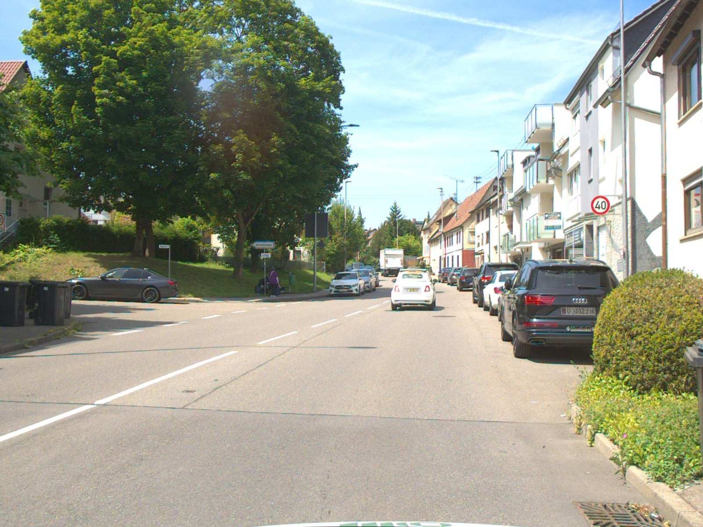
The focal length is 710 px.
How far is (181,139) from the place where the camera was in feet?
116

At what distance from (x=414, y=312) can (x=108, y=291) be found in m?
14.4

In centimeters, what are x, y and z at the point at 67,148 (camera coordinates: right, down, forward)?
(-1406, -544, 3524)

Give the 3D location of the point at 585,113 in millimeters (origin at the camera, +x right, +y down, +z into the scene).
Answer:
(9541, -5841, 28800)

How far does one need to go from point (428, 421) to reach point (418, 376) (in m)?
2.96

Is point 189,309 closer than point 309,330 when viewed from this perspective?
No

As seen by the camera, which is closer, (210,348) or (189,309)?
(210,348)

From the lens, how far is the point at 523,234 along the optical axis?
4656 centimetres

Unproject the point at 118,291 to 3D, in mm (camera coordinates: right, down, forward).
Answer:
(-10346, 1178, 31616)

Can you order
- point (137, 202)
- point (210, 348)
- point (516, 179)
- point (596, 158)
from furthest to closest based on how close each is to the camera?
point (516, 179) → point (137, 202) → point (596, 158) → point (210, 348)

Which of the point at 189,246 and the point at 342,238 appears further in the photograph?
the point at 342,238

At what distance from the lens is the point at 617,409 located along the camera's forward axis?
20.2 feet

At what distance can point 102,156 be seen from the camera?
35476 millimetres

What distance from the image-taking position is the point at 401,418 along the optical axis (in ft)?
24.1

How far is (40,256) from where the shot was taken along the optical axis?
37.8 meters

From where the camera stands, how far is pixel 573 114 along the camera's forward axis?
105 feet

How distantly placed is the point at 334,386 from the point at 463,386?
1724 millimetres

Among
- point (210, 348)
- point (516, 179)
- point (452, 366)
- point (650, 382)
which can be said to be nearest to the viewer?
point (650, 382)

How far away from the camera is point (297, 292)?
42686mm

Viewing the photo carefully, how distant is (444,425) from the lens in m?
7.05

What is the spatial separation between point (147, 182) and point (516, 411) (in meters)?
31.9

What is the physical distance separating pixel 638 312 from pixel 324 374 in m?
4.83

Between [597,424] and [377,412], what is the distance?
230 centimetres
